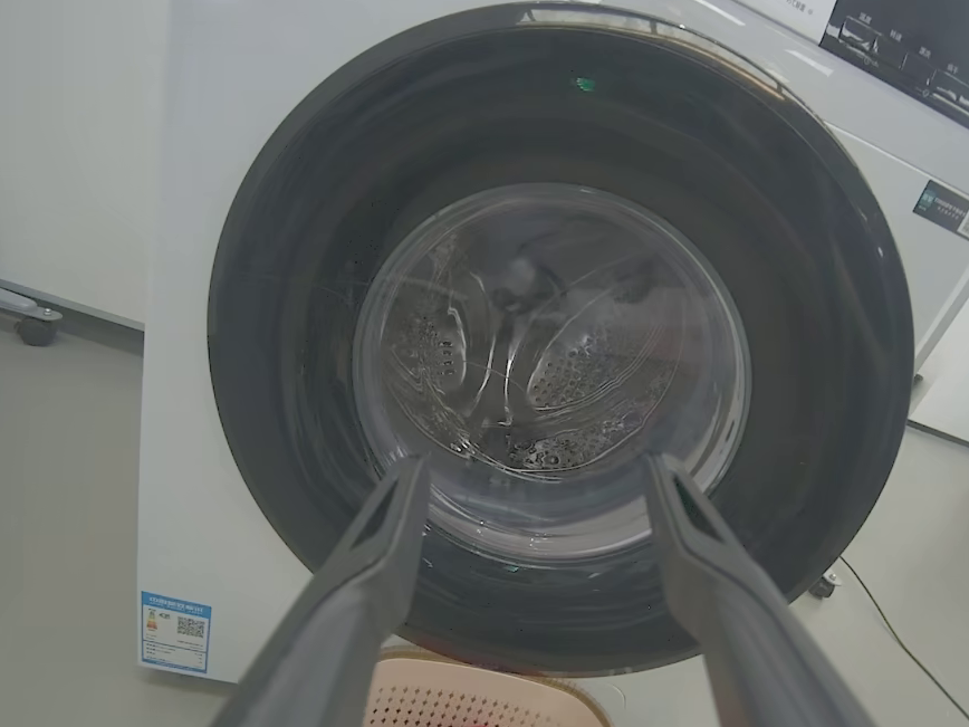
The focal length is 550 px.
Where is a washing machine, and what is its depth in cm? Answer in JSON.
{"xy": [575, 221], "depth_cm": 38.5}
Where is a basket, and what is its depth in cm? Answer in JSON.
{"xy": [437, 696], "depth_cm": 53.2}
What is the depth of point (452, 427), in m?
0.461
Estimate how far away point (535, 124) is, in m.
0.332
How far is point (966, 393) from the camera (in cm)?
292.1
